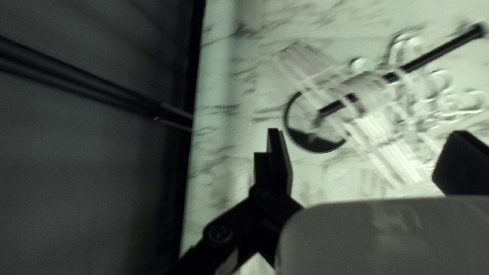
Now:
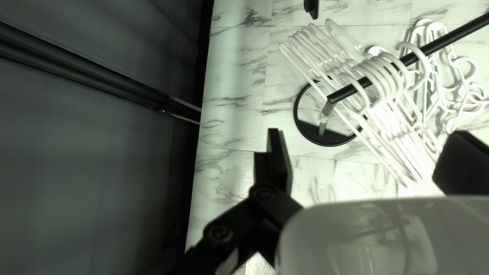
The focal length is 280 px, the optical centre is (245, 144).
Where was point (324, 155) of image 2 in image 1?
[314, 162]
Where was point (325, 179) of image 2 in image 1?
[316, 184]
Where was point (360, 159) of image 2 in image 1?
[348, 165]
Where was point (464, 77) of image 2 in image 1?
[442, 89]
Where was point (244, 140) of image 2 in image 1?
[235, 147]
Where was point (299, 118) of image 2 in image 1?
[289, 125]
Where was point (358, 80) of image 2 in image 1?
[347, 95]
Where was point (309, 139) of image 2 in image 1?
[299, 146]
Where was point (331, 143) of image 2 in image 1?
[321, 150]
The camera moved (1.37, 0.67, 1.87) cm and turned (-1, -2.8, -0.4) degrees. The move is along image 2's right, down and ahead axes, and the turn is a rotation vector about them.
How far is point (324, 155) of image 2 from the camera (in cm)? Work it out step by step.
In image 1: (314, 162)
Lens distortion: small
Corrected for the turn = (314, 162) rotated by (1, 2.8, 0.4) degrees = (329, 158)
Disparity in x = 329 - 324 = 5 px, too small to triangulate
Estimated depth: about 62.6 cm
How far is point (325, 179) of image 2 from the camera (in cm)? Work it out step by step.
In image 1: (316, 184)
Lens distortion: small
Corrected for the turn = (316, 184) rotated by (1, 2.8, 0.4) degrees = (330, 180)
Disparity in x = 330 - 325 = 5 px, too small to triangulate
Estimated depth: about 62.2 cm
